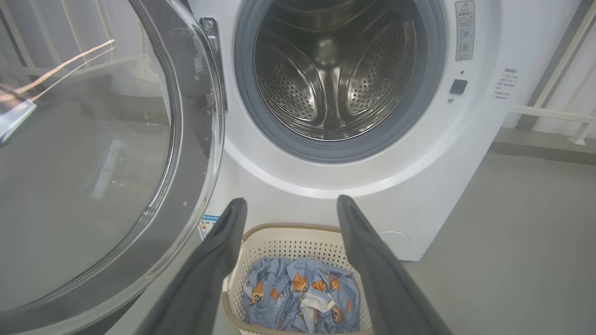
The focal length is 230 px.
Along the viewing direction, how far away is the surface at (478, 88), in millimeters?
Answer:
355 millimeters.
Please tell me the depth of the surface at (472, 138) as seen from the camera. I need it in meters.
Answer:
0.394 meters.
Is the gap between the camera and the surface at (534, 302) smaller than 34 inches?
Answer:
Yes.
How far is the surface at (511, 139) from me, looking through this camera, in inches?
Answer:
46.8 inches.
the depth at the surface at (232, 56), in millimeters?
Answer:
351 millimeters.
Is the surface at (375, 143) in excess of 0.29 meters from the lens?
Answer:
Yes.
